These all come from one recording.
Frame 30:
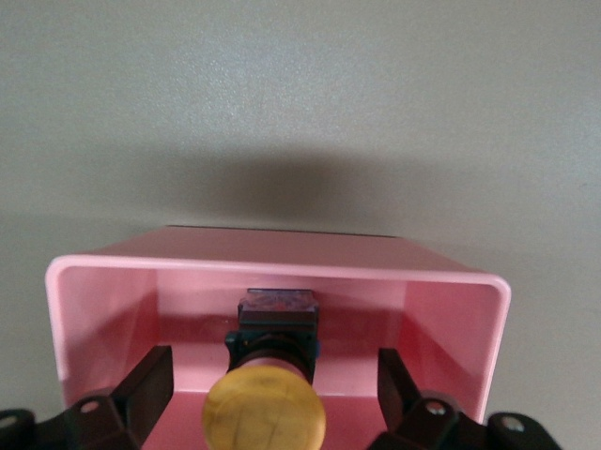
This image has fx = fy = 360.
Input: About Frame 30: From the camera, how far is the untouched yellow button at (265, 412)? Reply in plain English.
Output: Roughly 10.9 centimeters.
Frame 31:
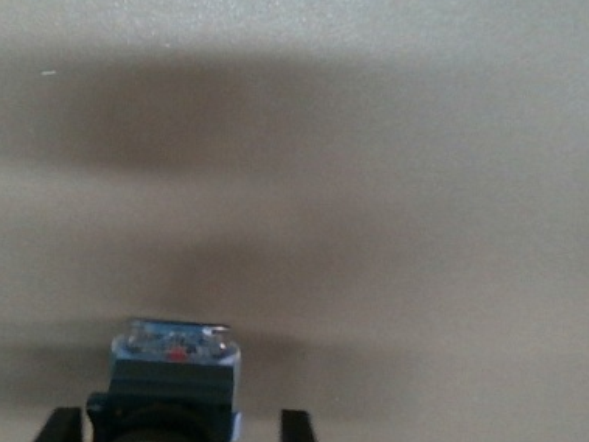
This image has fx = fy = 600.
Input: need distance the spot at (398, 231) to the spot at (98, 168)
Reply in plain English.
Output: Just about 8.9 centimeters.
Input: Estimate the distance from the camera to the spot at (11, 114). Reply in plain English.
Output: It's roughly 15.9 centimeters from the lens.
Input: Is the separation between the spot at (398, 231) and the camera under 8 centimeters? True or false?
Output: false
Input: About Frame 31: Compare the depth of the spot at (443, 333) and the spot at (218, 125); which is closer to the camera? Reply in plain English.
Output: The spot at (218, 125) is the nearer one.
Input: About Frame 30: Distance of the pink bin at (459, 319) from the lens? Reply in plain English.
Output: 14.2 centimeters or so.
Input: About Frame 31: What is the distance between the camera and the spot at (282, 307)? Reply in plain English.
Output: Roughly 18.5 centimeters.
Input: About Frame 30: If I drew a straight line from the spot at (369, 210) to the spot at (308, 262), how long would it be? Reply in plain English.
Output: Roughly 7.0 centimeters.
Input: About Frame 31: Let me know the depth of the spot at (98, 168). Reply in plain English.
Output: Around 16.6 centimeters.
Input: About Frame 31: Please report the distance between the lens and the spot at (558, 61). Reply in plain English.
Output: Depth: 17.4 centimeters.
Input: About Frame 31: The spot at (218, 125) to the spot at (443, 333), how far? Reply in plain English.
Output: Estimated: 9.5 centimeters.
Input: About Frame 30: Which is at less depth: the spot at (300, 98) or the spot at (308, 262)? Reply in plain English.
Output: The spot at (308, 262) is closest.
